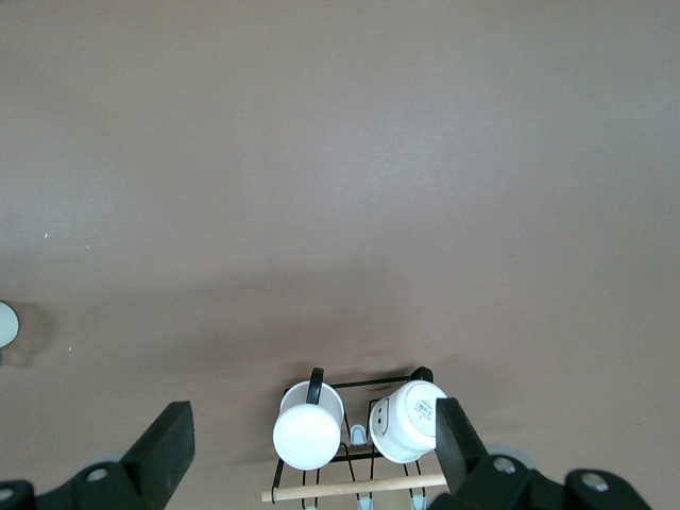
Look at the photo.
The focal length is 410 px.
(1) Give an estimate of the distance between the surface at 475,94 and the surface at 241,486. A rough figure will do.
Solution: Around 73 centimeters.
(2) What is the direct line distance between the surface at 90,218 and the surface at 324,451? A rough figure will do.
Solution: Around 49 centimeters.
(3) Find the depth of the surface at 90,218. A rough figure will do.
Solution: Around 63 centimeters.
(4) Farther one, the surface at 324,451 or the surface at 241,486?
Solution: The surface at 241,486.
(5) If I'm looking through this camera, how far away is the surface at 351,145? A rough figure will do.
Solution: Around 62 centimeters.
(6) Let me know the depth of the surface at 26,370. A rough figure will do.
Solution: Around 66 centimeters.
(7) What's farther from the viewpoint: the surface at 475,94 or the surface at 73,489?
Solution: The surface at 475,94.
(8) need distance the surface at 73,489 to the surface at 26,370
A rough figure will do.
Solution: Around 73 centimeters.
